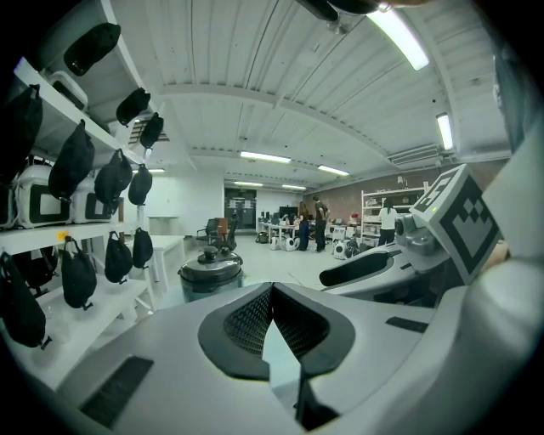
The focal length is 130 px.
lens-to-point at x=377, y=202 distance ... 3.31 meters
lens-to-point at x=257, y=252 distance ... 3.72 meters
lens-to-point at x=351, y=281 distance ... 0.10 meters
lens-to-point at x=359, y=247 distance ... 3.58 meters
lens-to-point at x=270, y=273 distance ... 2.38 meters
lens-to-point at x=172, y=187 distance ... 3.76 meters
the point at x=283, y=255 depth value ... 3.53 meters
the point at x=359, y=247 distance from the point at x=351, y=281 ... 4.53 meters
